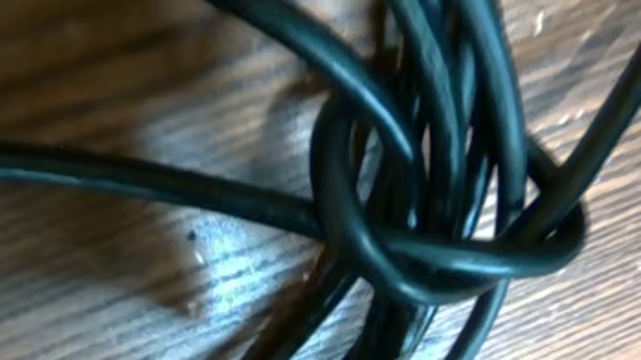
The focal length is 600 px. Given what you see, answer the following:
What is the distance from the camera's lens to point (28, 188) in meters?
0.083

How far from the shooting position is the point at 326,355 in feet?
0.388

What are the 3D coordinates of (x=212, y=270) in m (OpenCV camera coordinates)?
(-0.018, 0.015, 0.100)

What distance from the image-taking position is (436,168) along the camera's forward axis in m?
0.088

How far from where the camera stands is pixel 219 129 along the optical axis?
8.7 centimetres

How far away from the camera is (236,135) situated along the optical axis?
0.088m

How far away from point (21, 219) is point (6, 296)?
15 millimetres

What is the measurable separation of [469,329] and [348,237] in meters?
0.051

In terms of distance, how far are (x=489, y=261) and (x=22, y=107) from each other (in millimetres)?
65

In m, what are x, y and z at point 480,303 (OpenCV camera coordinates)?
(0.030, 0.023, 0.111)

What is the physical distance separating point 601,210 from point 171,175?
86 mm

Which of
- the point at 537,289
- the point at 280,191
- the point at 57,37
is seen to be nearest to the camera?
the point at 57,37

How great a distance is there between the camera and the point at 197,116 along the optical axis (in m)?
0.085

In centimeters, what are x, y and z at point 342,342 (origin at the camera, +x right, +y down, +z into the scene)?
(0.4, 3.2, 11.8)

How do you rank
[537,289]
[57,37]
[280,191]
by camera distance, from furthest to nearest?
[537,289] → [280,191] → [57,37]

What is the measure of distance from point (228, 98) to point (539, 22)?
0.050 metres

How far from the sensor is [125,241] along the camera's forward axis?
9.2cm

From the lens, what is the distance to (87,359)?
0.333 feet

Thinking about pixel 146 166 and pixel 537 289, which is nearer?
pixel 146 166

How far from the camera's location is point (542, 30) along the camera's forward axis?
0.094m

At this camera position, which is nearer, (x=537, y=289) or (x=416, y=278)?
(x=416, y=278)
